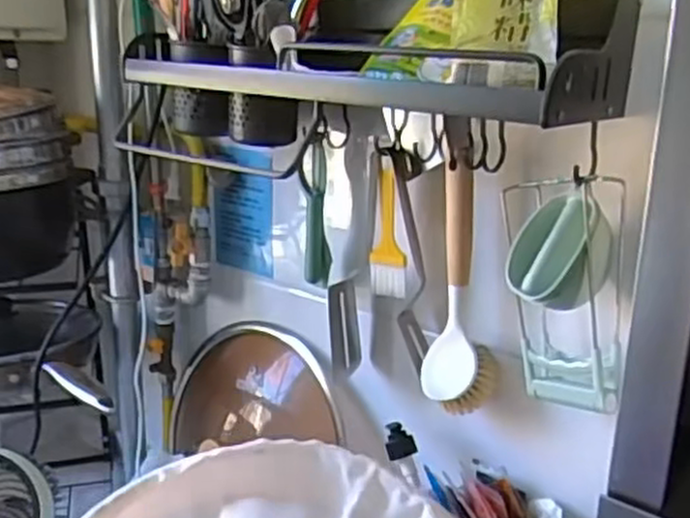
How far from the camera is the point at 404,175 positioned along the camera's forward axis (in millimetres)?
742

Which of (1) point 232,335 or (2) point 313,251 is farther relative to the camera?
(1) point 232,335

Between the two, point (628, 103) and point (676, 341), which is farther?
point (628, 103)

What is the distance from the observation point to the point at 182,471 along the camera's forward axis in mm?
347

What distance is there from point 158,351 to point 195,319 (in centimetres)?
6.5

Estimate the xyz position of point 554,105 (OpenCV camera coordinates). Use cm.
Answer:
(13.8, -10.1, 51.8)

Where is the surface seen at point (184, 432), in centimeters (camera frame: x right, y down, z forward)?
(-22.5, 24.3, 108.0)

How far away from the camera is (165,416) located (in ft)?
3.535

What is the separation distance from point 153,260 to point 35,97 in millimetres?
233

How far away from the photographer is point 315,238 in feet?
2.681

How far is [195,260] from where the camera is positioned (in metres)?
0.956

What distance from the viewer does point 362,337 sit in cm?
85.2

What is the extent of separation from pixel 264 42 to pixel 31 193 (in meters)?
0.378

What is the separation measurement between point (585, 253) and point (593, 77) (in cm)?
12.7

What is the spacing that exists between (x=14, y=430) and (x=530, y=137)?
936 mm

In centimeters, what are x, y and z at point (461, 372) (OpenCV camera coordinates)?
(10.9, 10.6, 71.8)

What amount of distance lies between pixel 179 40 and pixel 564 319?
46.4 cm

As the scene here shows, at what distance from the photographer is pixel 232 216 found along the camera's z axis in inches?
38.19

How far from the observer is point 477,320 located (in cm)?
74.7

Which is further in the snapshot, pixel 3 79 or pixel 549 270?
pixel 3 79

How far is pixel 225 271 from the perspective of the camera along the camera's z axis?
100.3cm

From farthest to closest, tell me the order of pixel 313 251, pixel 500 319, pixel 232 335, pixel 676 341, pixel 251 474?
1. pixel 232 335
2. pixel 313 251
3. pixel 500 319
4. pixel 676 341
5. pixel 251 474

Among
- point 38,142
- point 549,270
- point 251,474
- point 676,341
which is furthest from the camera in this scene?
point 38,142
